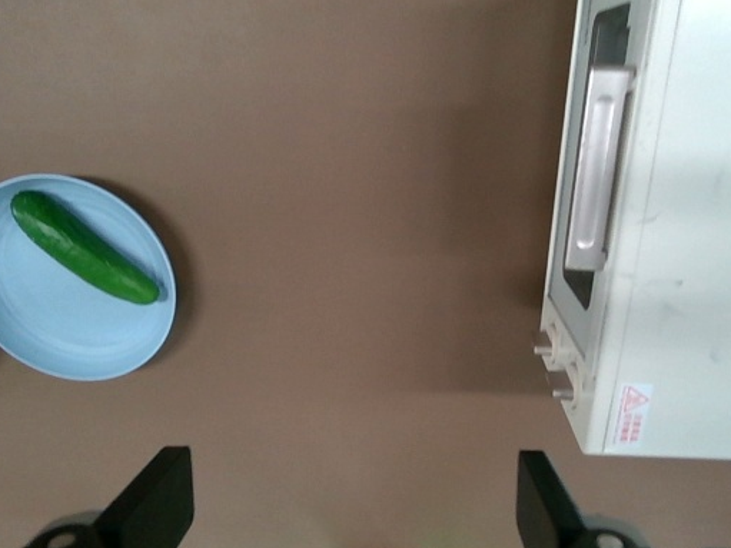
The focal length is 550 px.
Query: Check whether the distance from the camera to pixel (196, 108) exceeds 100 centimetres. Yes or no?
Result: no
Query: Is the separation between pixel (262, 17) and the camera under 100 centimetres? Yes or no?
Result: yes
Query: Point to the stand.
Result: I'd need a view that shows the stand, and this one doesn't.
Query: Locate a door with one point.
Result: (611, 35)
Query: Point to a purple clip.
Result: I'd need a view that shows the purple clip, and this one doesn't.
